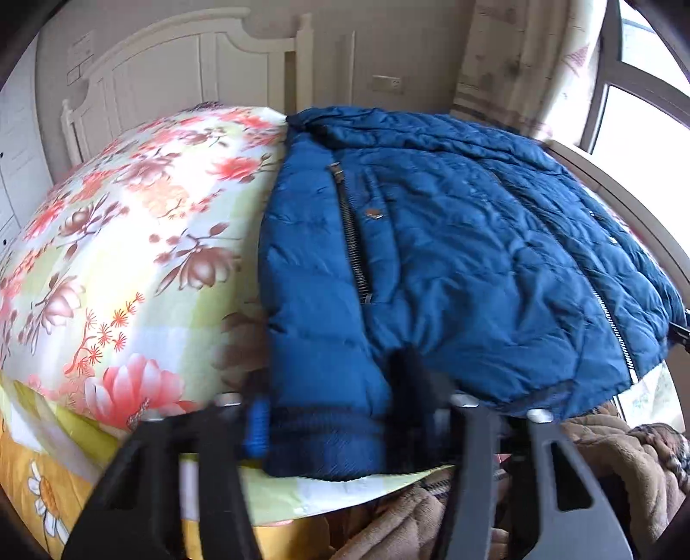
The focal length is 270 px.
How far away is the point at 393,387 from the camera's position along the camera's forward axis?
0.365 feet

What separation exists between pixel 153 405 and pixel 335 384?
110 millimetres

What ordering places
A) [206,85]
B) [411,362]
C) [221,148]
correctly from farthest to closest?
[206,85] → [221,148] → [411,362]

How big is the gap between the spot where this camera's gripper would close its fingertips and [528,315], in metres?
0.109

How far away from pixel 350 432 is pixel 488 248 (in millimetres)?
148

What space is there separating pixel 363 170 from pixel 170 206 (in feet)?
0.673

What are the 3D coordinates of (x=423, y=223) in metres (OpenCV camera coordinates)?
(0.055, -0.044, 0.185)

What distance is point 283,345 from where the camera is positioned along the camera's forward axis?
4.46 inches

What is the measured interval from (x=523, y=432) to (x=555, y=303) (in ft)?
0.358

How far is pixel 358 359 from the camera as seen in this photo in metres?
0.116

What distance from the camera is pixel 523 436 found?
0.061 meters

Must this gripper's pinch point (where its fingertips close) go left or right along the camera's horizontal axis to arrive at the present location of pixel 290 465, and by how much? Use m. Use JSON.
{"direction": "left", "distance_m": 0.020}

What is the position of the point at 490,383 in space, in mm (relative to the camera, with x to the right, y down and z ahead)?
(66, 46, 105)

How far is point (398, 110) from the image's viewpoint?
1056 millimetres

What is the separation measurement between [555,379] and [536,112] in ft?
2.517

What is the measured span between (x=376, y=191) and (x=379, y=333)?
135 mm

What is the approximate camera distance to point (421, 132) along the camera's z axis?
0.292 meters

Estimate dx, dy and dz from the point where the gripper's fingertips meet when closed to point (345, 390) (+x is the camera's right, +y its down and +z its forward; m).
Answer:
(-0.001, 0.008, -0.030)

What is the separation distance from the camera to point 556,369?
104 mm

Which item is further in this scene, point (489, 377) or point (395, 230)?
point (395, 230)

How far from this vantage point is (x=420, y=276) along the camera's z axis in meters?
0.150

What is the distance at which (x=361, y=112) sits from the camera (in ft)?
1.039

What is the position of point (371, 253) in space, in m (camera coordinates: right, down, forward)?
(0.014, -0.020, 0.162)

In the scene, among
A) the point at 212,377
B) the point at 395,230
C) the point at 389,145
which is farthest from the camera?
the point at 389,145

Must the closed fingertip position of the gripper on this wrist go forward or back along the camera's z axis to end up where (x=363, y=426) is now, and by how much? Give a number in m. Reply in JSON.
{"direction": "back", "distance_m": 0.041}

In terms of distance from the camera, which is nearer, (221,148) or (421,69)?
(221,148)

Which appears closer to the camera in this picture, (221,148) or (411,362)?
(411,362)
